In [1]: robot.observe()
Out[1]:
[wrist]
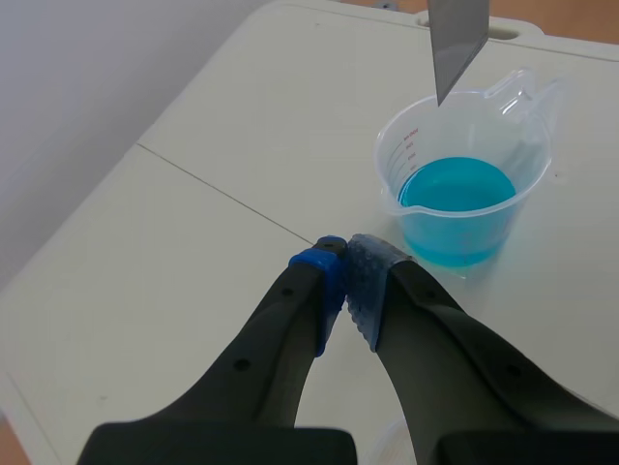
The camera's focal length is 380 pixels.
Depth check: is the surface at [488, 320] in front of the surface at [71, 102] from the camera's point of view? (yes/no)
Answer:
yes
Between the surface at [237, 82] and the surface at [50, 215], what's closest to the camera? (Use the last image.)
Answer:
The surface at [237, 82], I think.
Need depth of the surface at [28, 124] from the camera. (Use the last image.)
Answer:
The depth is 19 in.
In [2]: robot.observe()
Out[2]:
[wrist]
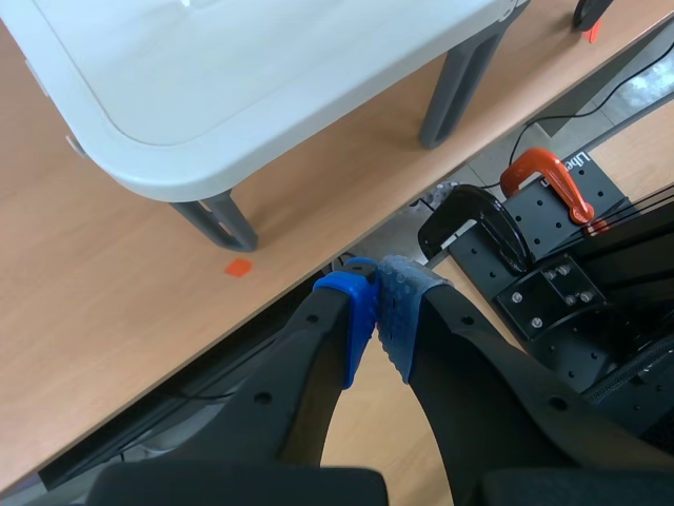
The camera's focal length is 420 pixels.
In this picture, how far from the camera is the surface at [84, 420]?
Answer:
The depth is 16 in.
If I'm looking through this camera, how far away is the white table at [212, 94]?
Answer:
Depth: 9 in.
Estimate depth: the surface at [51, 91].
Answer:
9 in, roughly.
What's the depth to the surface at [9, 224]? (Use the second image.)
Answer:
The surface at [9, 224] sits about 18 in away.
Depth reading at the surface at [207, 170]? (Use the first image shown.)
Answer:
About 15 in from the camera.
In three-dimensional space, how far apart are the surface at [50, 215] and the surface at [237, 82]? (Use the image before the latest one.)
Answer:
13 in
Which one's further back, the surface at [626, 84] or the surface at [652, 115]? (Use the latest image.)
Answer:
The surface at [626, 84] is the more distant one.
